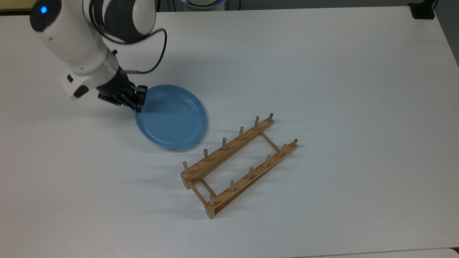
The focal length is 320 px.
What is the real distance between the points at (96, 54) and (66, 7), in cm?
10.2
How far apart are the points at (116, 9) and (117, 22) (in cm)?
2.1
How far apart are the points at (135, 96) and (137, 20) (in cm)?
28.0
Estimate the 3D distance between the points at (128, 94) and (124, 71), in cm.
6.1
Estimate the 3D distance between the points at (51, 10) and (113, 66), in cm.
16.1
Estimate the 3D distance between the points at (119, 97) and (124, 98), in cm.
1.7
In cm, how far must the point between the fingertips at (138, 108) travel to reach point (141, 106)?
1.8
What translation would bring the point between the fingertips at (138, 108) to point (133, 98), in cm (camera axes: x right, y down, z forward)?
0.1, -2.5, -4.4
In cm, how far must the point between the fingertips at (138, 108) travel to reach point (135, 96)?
5.4
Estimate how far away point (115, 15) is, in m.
0.57
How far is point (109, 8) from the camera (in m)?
0.57
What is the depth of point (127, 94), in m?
0.78
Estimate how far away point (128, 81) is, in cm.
74.6
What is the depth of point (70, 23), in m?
0.56
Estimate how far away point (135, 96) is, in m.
0.82
